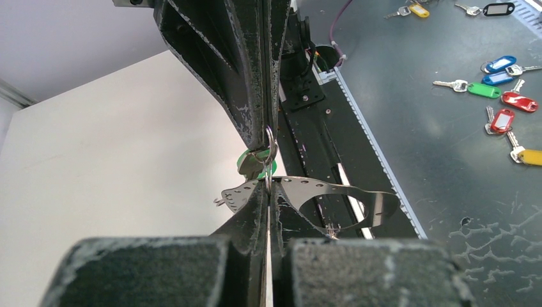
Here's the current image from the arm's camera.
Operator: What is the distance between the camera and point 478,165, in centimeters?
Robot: 40.7 centimeters
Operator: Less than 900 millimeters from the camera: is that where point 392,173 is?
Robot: Yes
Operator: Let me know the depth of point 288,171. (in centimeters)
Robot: 49.2 centimeters
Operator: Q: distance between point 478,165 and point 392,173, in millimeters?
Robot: 121 millimeters
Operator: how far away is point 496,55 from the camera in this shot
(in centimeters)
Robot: 48.2 centimeters
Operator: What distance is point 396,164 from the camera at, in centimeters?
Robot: 44.0 centimeters
